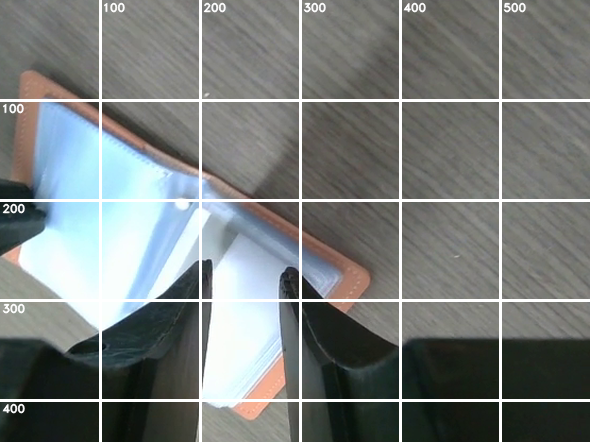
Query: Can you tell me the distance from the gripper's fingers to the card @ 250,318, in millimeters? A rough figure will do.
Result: about 34mm
